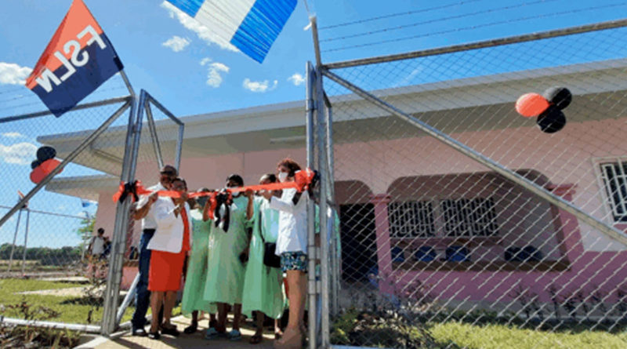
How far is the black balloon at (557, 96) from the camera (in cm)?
292.4
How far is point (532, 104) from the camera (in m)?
2.955
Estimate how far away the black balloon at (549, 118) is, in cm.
308.6
